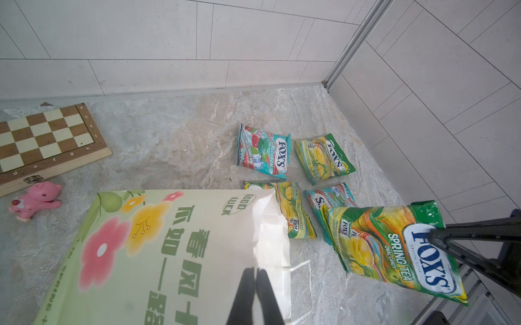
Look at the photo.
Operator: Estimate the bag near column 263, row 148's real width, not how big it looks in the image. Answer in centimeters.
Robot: Maybe 14.6 centimeters.
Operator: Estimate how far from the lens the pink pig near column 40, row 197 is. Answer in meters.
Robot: Its depth is about 0.296 meters.
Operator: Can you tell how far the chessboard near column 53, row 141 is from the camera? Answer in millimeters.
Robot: That's 337 millimeters.
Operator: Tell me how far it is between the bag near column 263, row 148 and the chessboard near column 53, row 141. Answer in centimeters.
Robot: Looks like 42.5 centimeters.
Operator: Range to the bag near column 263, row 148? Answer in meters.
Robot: I'd say 0.485 meters.
